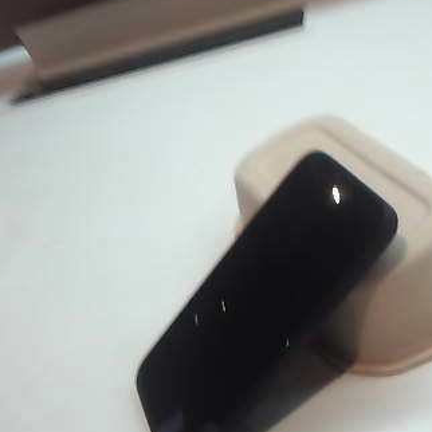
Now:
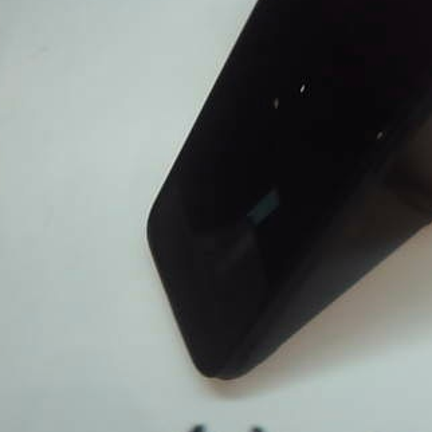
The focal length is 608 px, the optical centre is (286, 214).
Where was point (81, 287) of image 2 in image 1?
[71, 420]
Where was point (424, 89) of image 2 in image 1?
[341, 283]
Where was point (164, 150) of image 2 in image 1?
[152, 321]
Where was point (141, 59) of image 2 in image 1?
[139, 257]
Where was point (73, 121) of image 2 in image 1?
[76, 296]
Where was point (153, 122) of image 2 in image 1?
[145, 301]
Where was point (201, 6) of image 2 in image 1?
[190, 225]
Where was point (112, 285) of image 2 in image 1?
[99, 418]
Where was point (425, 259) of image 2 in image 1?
[337, 399]
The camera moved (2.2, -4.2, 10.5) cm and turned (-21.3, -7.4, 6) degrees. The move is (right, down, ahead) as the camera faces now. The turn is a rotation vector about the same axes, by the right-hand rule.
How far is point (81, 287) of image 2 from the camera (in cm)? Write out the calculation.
Same point in image 1: (71, 420)
Lens distortion: small
Corrected for the turn = (71, 420) rotated by (21.3, 7.4, -6) degrees = (175, 199)
Parallax in x = 175 - 81 = 94 px
Pixels from centre = 175 - 286 = -111 px
Depth = (focal length * move right - pixels from centre * move ahead) / parallax = (608 * 2.2 - (-111) * 10.5) / 94 = (1337.6 - (-1165.5)) / 94 = 2503.1 / 94 = 26.6 cm
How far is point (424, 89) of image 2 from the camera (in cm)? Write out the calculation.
Same point in image 1: (341, 283)
Lens distortion: small
Corrected for the turn = (341, 283) rotated by (21.3, 7.4, -6) degrees = (420, 41)
Parallax in y = 41 - 89 = -48 px
Pixels from centre = 41 - 214 = -173 px
Depth = (focal length * move down - pixels from centre * move ahead) / parallax = (608 * (-4.2) - (-173) * 10.5) / (-48) = (-2553.6 - (-1816.5)) / (-48) = -737.1 / (-48) = 15.4 cm
